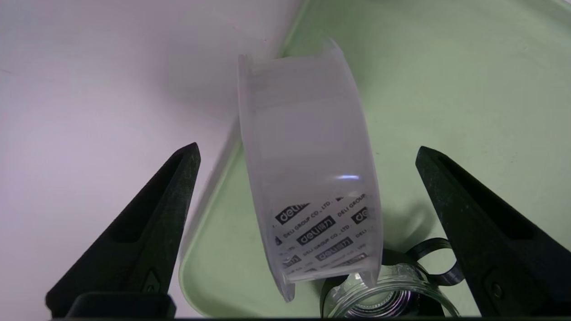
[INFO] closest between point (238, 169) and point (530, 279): point (530, 279)
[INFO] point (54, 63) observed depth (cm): 17.2
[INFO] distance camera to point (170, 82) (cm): 17.6
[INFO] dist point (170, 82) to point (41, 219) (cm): 13.0
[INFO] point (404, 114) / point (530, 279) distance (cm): 13.0
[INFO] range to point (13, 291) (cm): 20.6
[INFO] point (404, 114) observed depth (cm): 18.2
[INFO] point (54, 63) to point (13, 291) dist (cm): 16.4
